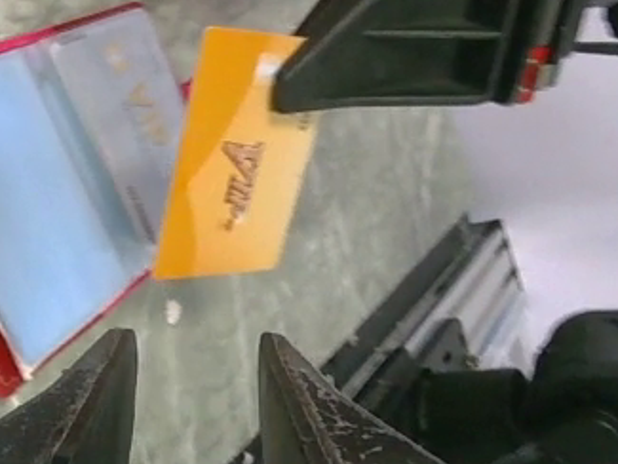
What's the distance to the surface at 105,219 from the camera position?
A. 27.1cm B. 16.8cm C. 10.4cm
A.
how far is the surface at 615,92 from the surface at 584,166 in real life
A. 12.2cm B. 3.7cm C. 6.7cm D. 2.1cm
C.
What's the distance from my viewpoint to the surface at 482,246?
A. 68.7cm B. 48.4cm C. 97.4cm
A.
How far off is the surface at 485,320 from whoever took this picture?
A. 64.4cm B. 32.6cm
A.
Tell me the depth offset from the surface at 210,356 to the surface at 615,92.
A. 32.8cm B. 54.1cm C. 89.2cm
A.
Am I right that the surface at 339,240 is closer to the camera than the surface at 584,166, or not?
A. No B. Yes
B.
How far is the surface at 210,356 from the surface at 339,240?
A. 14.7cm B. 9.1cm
A.
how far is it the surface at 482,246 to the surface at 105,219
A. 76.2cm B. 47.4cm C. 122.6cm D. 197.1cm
B.
